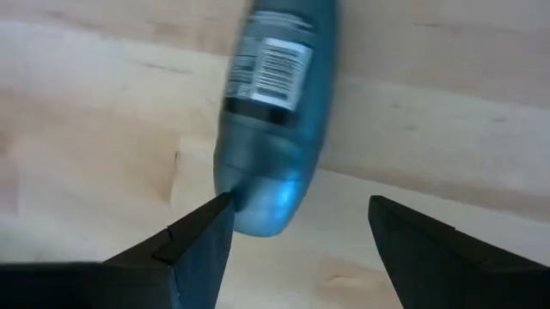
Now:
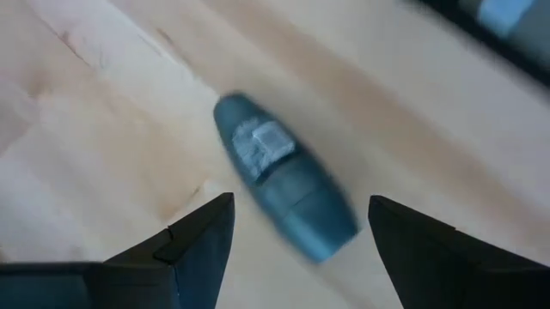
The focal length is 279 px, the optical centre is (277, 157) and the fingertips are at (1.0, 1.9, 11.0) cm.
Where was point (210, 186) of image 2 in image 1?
[187, 143]
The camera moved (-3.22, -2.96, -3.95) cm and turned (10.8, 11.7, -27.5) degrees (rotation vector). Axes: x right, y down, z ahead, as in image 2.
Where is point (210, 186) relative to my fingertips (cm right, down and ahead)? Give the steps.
Match in image 1: (187, 143)
Lens distortion: small
Without the rotation = (187, 143) rotated by (-10.8, -11.7, 27.5) degrees = (128, 137)
Shift in x = 128 - 210 = -82 px
Pixels from centre = 128 - 277 = -149 px
Depth = (focal length * move right - pixels from centre * move ahead) / shift = (279 * (-3.22) - (-149) * (-3.95)) / (-82) = (-898.38 - 588.55) / (-82) = -1486.93 / (-82) = 18.1 cm
Right of the camera = (x - centre x) * depth / focal length = (210 - 277) * 18.1 / 279 = -4.3 cm
Down from the camera = (y - centre y) * depth / focal length = (186 - 157) * 18.1 / 279 = 1.9 cm
Offset = (right, down, depth) - fingertips = (-4.3, 1.9, 18.1) - (1.0, 1.9, 11.0) = (-5.3, 0.0, 7.1) cm
Between the fingers? no
